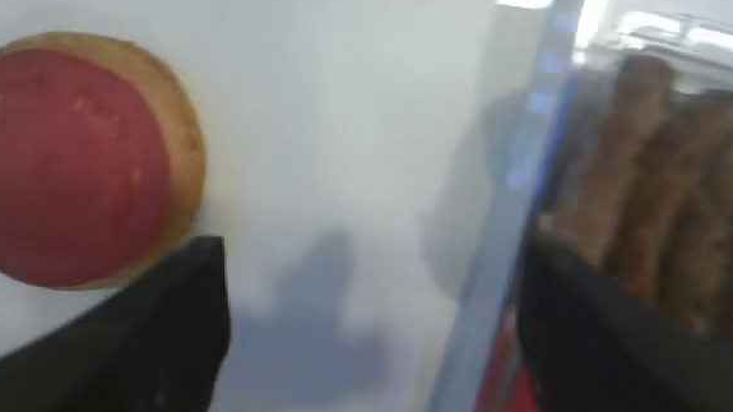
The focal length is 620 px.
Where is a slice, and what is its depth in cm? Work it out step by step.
Location: (58, 161)
Endpoints: (86, 33), (86, 288)
Size in pixels = 288 - 33 = 255 px
True size ≈ 9.3 cm
Distance from the camera = focal length * true size / size in pixels = 620 * 9.3 / 255 = 22.6 cm
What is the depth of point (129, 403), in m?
0.078
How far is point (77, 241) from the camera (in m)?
0.225
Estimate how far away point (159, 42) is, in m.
0.241
